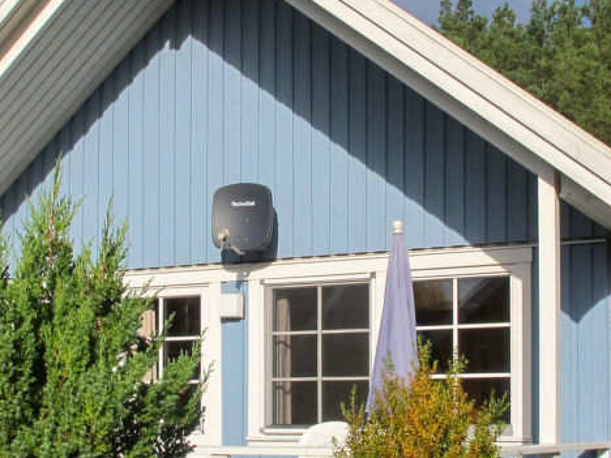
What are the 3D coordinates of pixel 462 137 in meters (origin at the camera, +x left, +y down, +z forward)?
(-1.22, -0.71, 8.56)

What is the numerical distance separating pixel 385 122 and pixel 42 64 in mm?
2975

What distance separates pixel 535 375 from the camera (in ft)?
26.8

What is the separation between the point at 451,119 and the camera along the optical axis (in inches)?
340

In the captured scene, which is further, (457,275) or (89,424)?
(457,275)

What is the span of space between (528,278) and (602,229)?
0.66 m

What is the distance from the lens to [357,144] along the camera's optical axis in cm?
900

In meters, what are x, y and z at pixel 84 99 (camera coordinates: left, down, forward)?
(2.06, -1.20, 10.31)

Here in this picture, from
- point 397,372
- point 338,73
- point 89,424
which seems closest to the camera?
point 89,424

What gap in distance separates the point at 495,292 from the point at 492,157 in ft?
3.39

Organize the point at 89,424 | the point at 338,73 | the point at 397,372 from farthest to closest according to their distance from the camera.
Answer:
1. the point at 338,73
2. the point at 397,372
3. the point at 89,424

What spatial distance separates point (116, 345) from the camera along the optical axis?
13.4ft

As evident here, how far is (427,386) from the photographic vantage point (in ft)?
19.2

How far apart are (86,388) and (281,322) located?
216 inches

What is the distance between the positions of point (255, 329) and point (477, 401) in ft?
6.59

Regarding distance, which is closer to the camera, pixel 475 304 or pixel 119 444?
pixel 119 444

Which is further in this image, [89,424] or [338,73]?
[338,73]

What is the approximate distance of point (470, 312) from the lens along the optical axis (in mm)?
8499

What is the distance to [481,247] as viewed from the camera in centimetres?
844

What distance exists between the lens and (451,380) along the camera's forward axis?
5.98 meters

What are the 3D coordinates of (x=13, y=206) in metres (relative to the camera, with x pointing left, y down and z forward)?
(2.79, -0.21, 10.58)

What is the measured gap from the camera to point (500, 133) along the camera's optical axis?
7.34 m

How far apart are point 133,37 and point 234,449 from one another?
4.28 meters
